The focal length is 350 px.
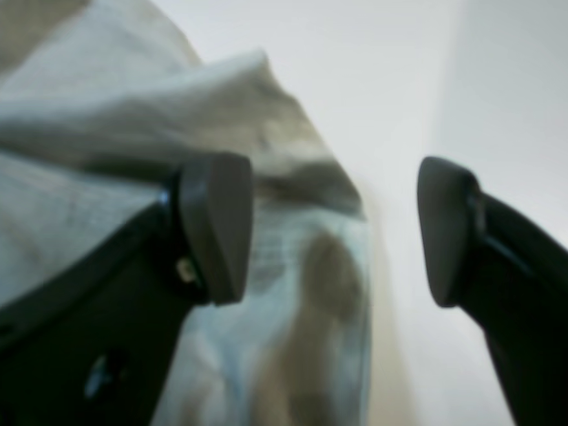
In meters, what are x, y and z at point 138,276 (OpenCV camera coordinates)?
(-0.029, 0.013, 0.077)

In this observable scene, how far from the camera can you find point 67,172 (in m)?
0.148

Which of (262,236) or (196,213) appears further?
(262,236)

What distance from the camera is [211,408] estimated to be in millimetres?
140

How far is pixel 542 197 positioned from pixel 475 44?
77 millimetres

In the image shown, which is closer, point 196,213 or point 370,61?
point 196,213

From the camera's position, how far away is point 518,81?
150 millimetres

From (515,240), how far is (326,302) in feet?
0.262

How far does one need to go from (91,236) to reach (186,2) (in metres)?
0.108

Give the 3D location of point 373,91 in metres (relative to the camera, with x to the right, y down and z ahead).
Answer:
(0.041, -0.055, 0.155)

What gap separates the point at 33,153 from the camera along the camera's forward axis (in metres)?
0.147

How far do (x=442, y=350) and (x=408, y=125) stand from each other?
0.328 feet

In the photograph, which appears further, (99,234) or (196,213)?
(99,234)

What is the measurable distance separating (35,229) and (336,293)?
11.6 cm

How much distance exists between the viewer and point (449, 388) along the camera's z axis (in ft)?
0.476

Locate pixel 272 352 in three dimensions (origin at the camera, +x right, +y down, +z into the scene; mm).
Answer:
(-4, 51, 132)

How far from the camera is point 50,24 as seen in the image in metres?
0.150

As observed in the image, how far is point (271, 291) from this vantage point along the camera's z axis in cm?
13.5

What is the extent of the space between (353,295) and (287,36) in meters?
0.117

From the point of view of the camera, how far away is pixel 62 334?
2.37 inches

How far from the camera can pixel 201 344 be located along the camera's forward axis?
13.7 centimetres
